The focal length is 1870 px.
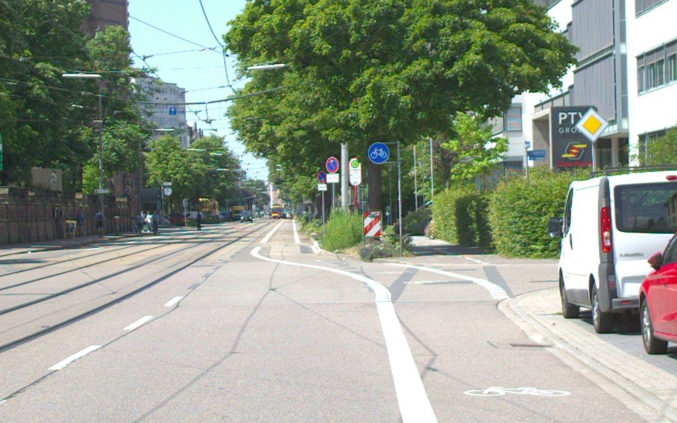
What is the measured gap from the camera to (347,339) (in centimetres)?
2250

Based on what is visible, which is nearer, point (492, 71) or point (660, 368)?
point (660, 368)

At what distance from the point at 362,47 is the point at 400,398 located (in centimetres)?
3923

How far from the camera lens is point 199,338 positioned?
2247cm

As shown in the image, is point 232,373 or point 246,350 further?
point 246,350

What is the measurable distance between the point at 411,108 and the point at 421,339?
2979cm

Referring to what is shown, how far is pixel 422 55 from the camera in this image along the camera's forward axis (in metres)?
54.2

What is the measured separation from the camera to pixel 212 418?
14.0 m

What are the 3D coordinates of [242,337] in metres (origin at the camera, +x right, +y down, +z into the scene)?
(-1.18, 1.53, 22.78)

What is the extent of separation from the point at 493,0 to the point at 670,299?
36.7 meters

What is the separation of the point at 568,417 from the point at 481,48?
39888mm

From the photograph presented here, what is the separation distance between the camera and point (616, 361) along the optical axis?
19.3 meters

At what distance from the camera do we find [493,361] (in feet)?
64.8

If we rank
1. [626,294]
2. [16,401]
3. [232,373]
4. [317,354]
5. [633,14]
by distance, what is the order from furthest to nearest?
[633,14], [626,294], [317,354], [232,373], [16,401]

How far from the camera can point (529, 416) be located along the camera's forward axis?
14172 mm

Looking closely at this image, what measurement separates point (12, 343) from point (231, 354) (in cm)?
310

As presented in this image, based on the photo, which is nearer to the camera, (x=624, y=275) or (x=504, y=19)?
(x=624, y=275)

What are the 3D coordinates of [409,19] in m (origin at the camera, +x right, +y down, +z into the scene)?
(2.08, -5.55, 54.59)

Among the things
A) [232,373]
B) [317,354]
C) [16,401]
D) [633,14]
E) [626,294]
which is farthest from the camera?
[633,14]

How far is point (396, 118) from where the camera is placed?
5283 centimetres

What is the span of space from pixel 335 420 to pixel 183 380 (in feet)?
11.8

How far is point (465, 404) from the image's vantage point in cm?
1514

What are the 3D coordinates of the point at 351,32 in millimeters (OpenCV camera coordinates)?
(376, -5207, 54641)
